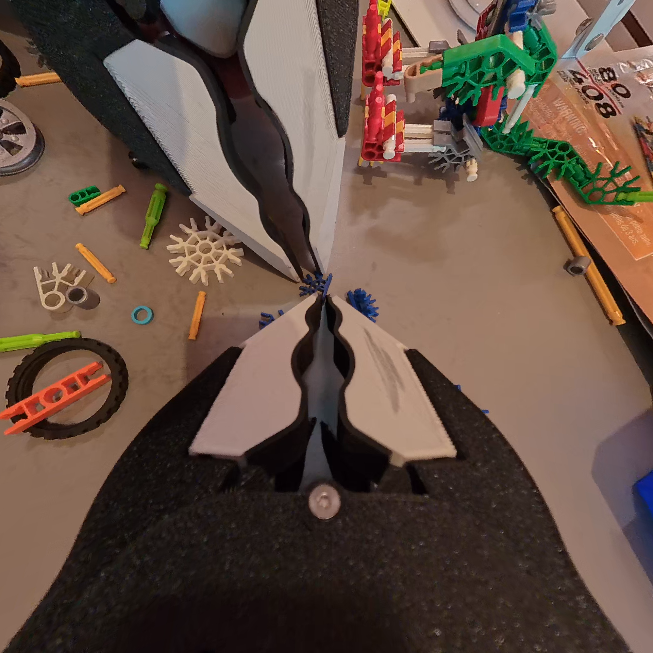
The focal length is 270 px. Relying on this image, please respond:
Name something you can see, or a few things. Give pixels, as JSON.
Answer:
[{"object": "colourful built model", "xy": [459, 106]}]

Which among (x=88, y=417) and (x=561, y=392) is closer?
(x=88, y=417)

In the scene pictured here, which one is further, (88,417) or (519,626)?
(88,417)

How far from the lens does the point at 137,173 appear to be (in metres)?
0.154

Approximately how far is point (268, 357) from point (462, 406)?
6.1cm

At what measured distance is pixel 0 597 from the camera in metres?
0.109

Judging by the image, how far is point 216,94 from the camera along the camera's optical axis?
0.091 m

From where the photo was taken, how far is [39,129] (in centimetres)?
15.2

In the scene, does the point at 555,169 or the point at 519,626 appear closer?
the point at 519,626

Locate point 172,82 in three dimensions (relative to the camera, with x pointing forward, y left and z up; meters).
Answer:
(0.087, 0.049, 0.077)

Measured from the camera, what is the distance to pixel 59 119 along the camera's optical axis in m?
0.154

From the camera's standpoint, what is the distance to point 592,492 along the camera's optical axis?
15.3 centimetres

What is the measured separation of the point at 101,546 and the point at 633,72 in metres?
0.420

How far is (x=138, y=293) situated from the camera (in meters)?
0.142

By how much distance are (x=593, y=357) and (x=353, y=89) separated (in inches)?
9.35

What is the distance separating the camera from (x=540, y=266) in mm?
180

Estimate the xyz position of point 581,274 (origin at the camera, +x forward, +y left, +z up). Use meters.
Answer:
(0.178, -0.166, 0.034)

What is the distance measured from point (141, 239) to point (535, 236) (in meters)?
0.242
